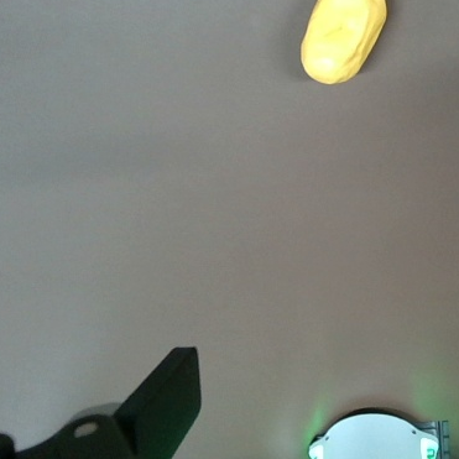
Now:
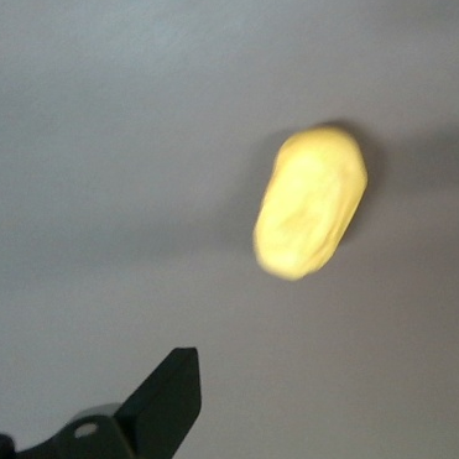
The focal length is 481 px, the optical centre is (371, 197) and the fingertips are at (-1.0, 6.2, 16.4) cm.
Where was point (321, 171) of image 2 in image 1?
out of view
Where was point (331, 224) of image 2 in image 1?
[360, 39]
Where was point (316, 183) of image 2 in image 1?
[351, 5]
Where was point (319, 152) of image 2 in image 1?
out of view
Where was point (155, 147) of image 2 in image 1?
out of view
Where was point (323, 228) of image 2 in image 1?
[354, 41]
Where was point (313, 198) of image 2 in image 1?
[349, 17]
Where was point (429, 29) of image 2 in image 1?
out of view
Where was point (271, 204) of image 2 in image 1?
[316, 21]
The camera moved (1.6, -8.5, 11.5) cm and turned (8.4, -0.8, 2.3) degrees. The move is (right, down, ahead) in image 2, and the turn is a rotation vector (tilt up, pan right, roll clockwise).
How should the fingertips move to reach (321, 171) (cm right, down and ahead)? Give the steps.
In image 1: out of view, so can't triangulate
Estimated depth ~ 28.0 cm
Right of the camera = (x - centre x) * depth / focal length = (321 - 371) * 28.0 / 481 = -2.9 cm
Down from the camera = (y - centre y) * depth / focal length = (171 - 197) * 28.0 / 481 = -1.5 cm
From the fingertips = (right, down, depth) - fingertips = (-2.9, -1.5, 28.0) - (-1.0, 6.2, 16.4) = (-1.9, -7.7, 11.6) cm
Between the fingers? no
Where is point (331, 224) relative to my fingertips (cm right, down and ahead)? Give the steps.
In image 1: (360, 39)
Lens distortion: small
Without the rotation = (360, 39) rotated by (-8.4, 0.8, -2.3) degrees = (362, 114)
Disparity in y = 114 - 224 = -110 px
Pixels from centre = 114 - 197 = -83 px
Depth = (focal length * move down - pixels from centre * move ahead) / disparity = (481 * (-8.5) - (-83) * 11.5) / (-110) = (-4088.5 - (-954.5)) / (-110) = -3134 / (-110) = 28.5 cm
Right of the camera = (x - centre x) * depth / focal length = (331 - 371) * 28.5 / 481 = -2.4 cm
Down from the camera = (y - centre y) * depth / focal length = (224 - 197) * 28.5 / 481 = 1.6 cm
From the fingertips = (right, down, depth) - fingertips = (-2.4, 1.6, 28.5) - (-1.0, 6.2, 16.4) = (-1.4, -4.6, 12.1) cm
Between the fingers? no
